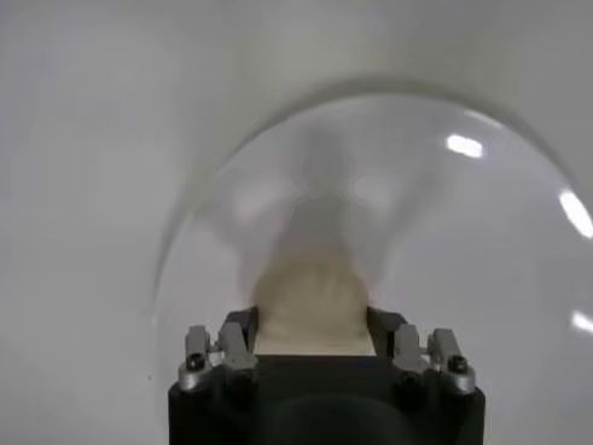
[request] Tell me the distance from the camera to the surface at (588, 194). Reply in plain English.
[reply] The camera sees the surface at (588, 194) at a depth of 290mm.
[request] Quick one: depth of the surface at (460, 128)? Reply in plain English.
[reply] The surface at (460, 128) has a depth from the camera of 257mm.
[request] How far is the surface at (240, 22) from me, looking through this camera? Reply in plain English.
[reply] From the viewpoint of this photo, the surface at (240, 22) is 281mm away.
[request] camera to the surface at (388, 282) distance pls
Reply in plain English.
[reply] The z-distance from the camera to the surface at (388, 282) is 280mm.
[request] From this vantage point, how far off is the surface at (123, 93)? Reply in plain English.
[reply] In this image, the depth of the surface at (123, 93) is roughly 279mm.
[request] For this image, determine the depth of the surface at (238, 133). Reply in plain English.
[reply] The depth of the surface at (238, 133) is 280mm.
